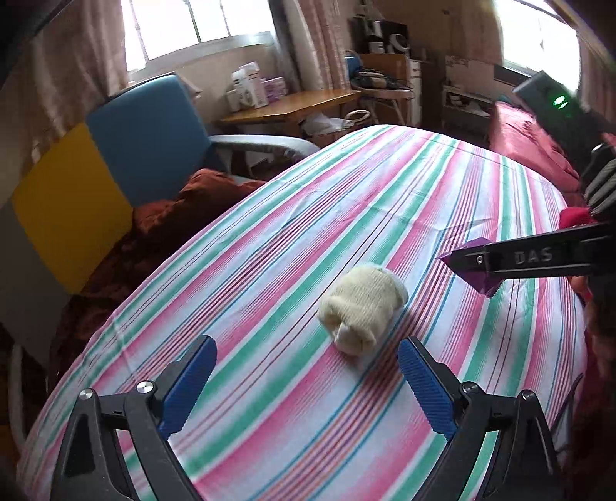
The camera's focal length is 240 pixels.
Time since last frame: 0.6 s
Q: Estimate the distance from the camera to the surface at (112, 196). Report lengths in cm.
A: Roughly 53.1 centimetres from the viewpoint.
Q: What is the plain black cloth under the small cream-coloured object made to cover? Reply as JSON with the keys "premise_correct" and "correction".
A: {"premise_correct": false, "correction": "The cloth is not plain black; it has pink, green, blue and white stripes, and it covers a large flat surface."}
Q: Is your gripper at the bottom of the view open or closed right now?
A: It is open.
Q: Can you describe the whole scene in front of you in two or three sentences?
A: I see a room with a large surface covered in a colourful striped cloth, with a small cream-coloured beanbag-like object lying on it. A second black gripper reaches in from the right holding something purple, and a chair with a blue and yellow back stands on the left. Behind them are a wooden desk with items on it, curtains and bright windows.
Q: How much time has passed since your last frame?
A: 0.6 s
